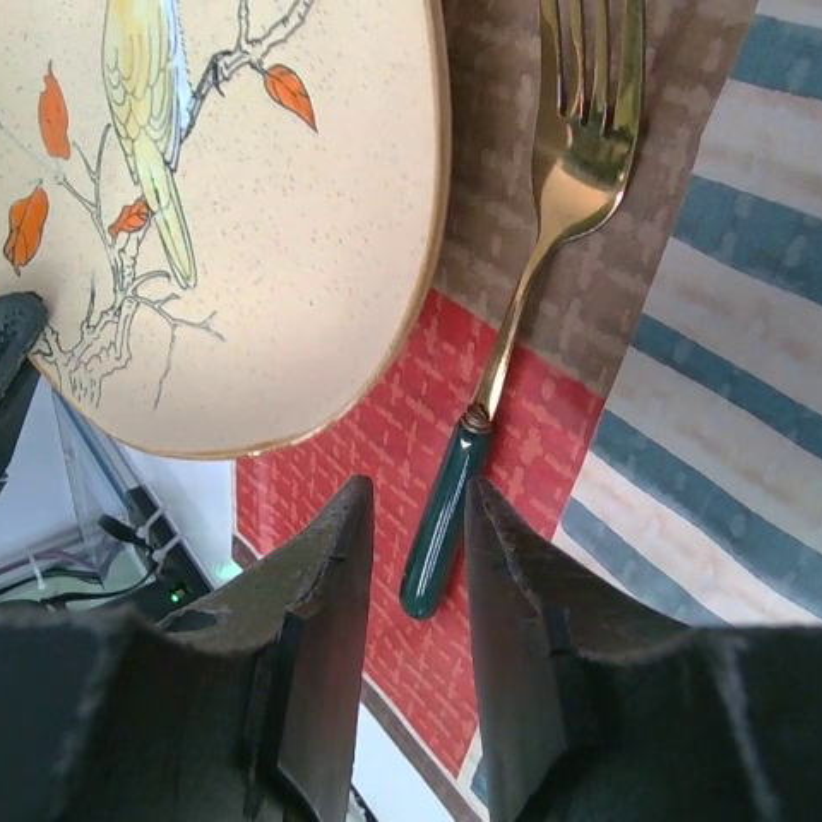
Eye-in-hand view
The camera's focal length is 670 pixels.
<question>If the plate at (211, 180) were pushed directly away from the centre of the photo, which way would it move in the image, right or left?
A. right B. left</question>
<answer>B</answer>
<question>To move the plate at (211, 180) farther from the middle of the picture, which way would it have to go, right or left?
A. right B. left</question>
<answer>B</answer>
